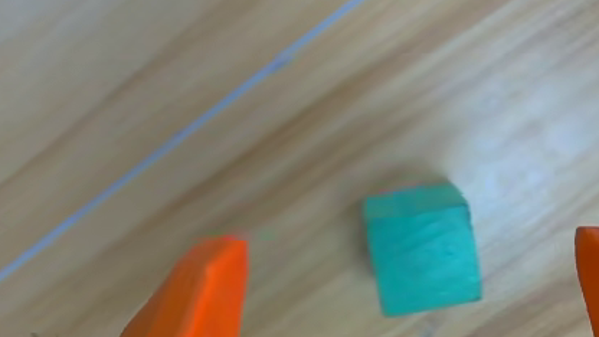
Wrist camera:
5 centimetres: is the green cube wider than that? True or false? false
At what distance from the camera does the green cube appear? (Unit: centimeters) A rough figure will do. Spell it out. twenty-two centimetres
